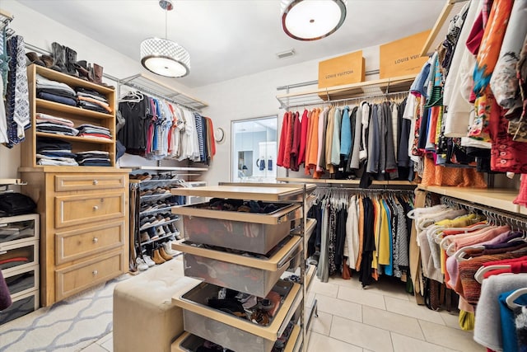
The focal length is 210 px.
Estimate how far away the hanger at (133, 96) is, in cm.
267.8
